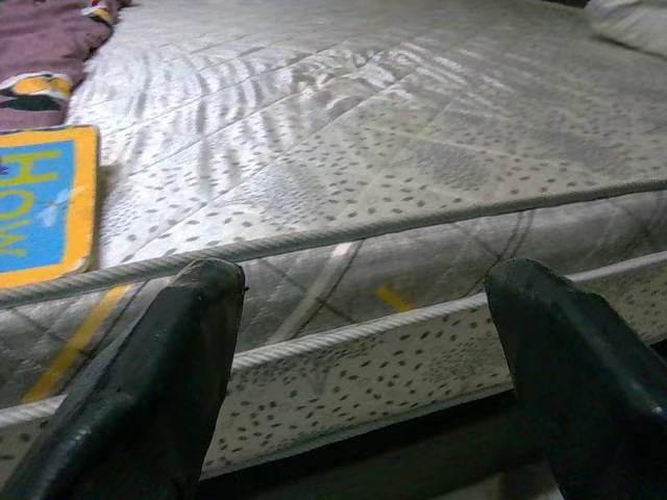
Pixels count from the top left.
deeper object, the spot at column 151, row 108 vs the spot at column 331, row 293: the spot at column 151, row 108
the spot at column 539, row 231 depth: 12.9 inches
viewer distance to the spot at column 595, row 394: 2.5 inches
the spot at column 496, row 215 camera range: 12.8 inches
